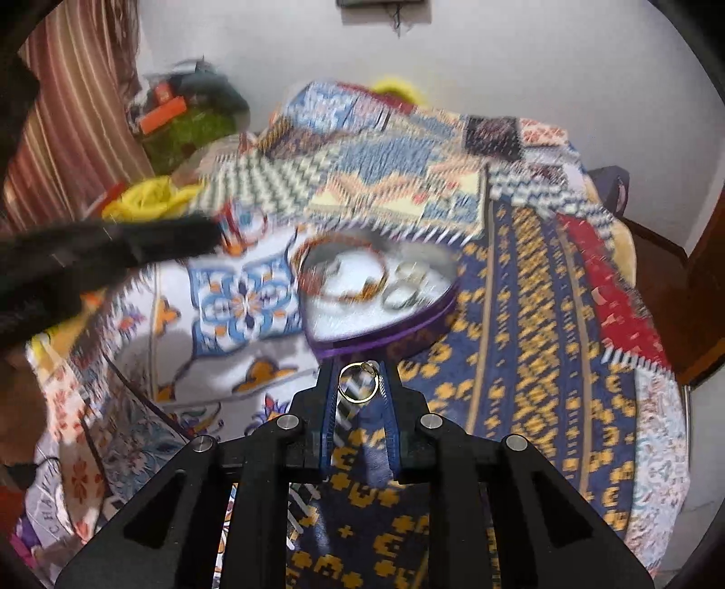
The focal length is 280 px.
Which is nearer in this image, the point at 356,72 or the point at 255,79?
the point at 356,72

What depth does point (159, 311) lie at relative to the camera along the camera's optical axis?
0.175 m

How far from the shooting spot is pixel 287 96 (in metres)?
0.552

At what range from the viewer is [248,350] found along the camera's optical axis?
173mm

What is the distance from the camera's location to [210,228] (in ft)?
0.337

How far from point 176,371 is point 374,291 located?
13.5cm

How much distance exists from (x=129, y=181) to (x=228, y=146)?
39.01 inches

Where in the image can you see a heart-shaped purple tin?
(435, 313)

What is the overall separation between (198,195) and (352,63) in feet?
3.986

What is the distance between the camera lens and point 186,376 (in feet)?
0.482

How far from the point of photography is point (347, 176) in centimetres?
28.6

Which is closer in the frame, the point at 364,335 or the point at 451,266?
the point at 364,335

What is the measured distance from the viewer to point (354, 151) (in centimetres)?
31.4

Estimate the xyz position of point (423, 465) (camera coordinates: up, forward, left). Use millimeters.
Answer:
(-45, 65, -19)

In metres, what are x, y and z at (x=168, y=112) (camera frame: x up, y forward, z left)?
(0.993, 0.987, 0.979)

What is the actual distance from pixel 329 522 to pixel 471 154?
0.632m

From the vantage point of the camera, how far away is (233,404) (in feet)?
0.487

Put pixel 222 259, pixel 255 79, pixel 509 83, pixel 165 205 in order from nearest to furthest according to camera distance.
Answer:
1. pixel 222 259
2. pixel 165 205
3. pixel 509 83
4. pixel 255 79

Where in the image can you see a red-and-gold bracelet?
[345, 295]

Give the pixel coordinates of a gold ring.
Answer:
(358, 383)
